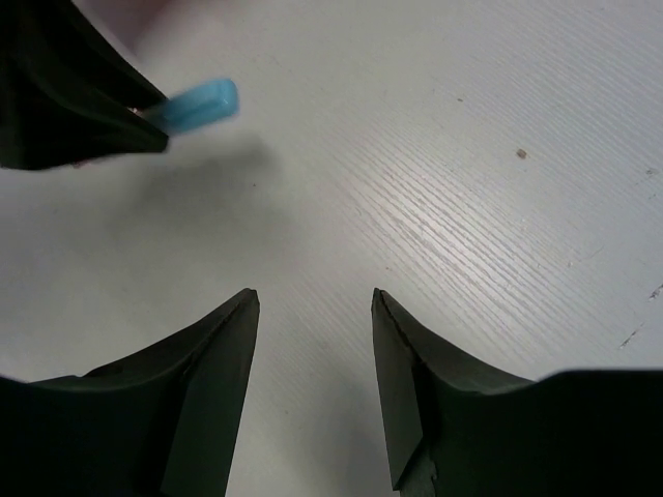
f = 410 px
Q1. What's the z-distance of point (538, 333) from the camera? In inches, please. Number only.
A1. 9.6

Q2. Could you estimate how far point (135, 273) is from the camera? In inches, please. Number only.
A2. 12.7

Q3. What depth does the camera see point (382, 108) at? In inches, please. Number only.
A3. 11.3

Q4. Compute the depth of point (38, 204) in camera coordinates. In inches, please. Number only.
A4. 14.1

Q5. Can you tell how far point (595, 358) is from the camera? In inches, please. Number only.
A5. 9.3

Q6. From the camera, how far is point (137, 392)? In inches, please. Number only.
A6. 2.3

